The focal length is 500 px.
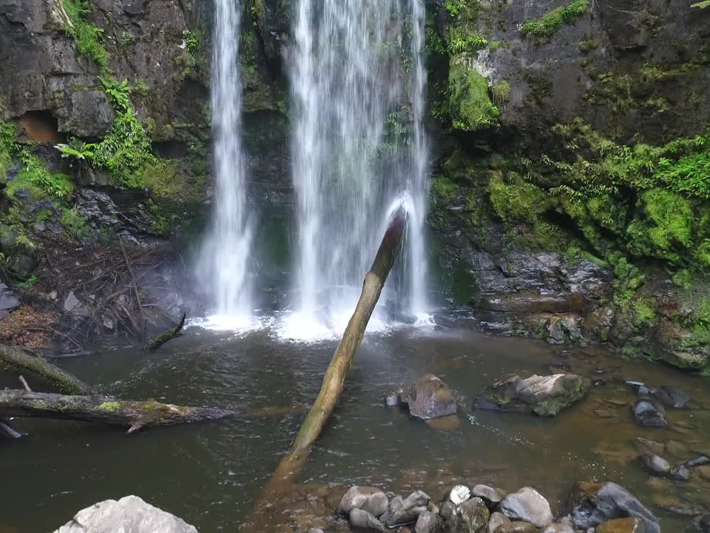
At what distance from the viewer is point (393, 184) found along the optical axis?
10.9 meters

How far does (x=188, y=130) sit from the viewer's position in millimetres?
10684

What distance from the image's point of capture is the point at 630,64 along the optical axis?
892 centimetres

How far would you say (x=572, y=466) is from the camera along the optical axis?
201 inches

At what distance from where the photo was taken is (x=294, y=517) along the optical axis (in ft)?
14.0

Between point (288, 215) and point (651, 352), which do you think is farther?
point (288, 215)

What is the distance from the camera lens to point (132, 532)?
10.5ft

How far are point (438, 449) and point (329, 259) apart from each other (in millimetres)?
6462

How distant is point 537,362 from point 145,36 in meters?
10.1

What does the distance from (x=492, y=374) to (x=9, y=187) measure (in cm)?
934

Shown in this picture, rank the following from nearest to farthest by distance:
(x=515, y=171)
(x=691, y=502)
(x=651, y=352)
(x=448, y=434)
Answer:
(x=691, y=502) < (x=448, y=434) < (x=651, y=352) < (x=515, y=171)

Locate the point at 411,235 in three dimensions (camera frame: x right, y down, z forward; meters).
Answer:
(1.18, -0.65, 10.64)

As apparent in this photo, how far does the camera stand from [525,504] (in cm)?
423

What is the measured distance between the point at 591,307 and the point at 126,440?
7706mm

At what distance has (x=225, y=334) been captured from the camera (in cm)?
920

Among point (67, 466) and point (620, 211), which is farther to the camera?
point (620, 211)

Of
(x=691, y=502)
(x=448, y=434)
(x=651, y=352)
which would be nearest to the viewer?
(x=691, y=502)

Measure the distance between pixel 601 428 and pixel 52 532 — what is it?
563 cm

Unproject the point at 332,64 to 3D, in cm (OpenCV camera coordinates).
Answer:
(-51, -443, 1084)

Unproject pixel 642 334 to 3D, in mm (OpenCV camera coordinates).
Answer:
(4569, 1093, 8224)

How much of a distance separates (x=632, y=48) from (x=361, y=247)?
20.1ft

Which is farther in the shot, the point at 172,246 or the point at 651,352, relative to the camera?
the point at 172,246

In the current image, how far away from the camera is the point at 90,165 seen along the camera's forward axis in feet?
32.1
